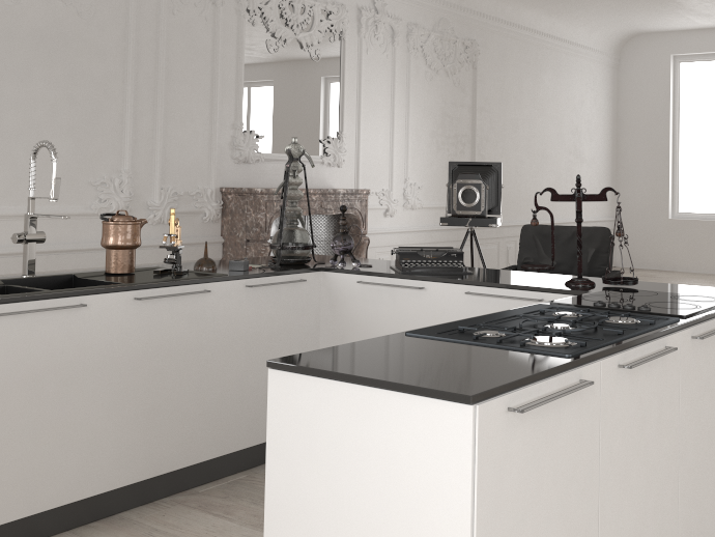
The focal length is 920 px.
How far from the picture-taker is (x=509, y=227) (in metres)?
12.0

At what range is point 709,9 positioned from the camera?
12156mm

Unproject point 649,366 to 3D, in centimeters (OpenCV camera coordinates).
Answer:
(85, 29, 268)

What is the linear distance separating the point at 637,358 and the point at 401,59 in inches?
305

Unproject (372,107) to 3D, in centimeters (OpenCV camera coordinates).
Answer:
(15, -170, 958)

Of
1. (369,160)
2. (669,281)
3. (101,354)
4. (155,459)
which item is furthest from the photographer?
(669,281)

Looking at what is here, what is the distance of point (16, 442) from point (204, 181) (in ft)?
15.2

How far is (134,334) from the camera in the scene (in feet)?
12.4

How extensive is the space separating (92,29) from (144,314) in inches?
150

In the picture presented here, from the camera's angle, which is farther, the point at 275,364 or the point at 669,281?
the point at 669,281

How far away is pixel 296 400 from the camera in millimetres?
2225

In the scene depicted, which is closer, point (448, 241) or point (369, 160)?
point (369, 160)

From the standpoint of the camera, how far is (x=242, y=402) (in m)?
4.29

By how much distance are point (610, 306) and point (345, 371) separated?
1.45 m

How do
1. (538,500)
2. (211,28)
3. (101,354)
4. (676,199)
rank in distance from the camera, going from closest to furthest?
(538,500)
(101,354)
(211,28)
(676,199)

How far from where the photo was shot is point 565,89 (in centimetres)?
1314

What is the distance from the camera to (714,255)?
13908mm

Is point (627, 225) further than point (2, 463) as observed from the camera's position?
Yes

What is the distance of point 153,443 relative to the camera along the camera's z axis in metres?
3.91

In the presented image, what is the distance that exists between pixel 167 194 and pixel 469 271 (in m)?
3.76

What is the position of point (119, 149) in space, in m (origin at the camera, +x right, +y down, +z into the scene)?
(-1.84, -0.92, 7.17)

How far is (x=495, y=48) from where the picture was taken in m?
11.5

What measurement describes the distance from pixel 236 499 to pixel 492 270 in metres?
1.63
